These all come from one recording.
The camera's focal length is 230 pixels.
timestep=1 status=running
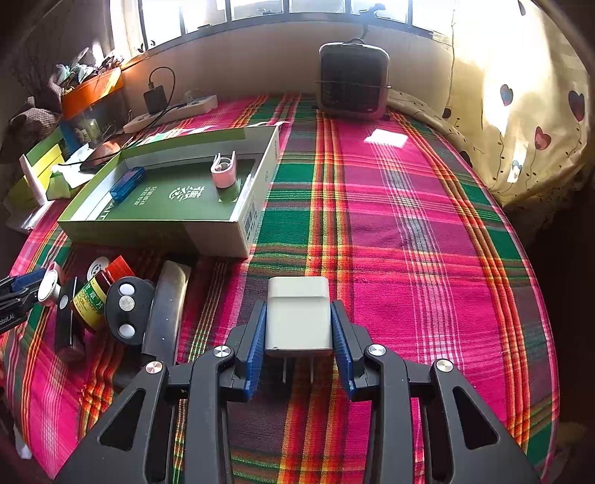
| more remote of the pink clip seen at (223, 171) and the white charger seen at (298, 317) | The pink clip |
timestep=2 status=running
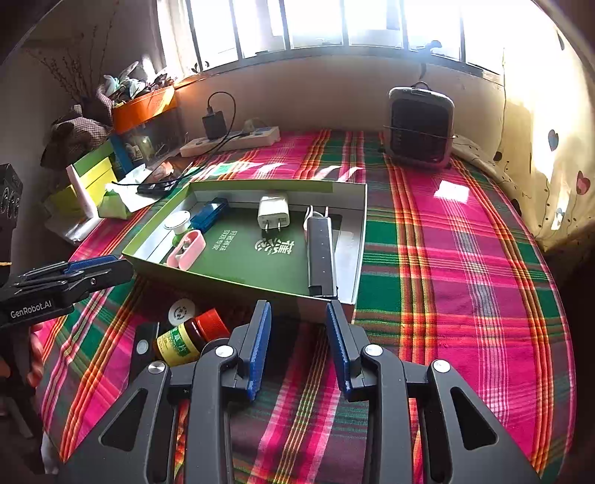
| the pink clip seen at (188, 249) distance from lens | 22 cm |
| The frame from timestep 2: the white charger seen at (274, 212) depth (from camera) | 24 cm |
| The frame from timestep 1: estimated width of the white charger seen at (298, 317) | 3 cm |
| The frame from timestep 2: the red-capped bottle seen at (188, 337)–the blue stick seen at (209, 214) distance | 17 cm |
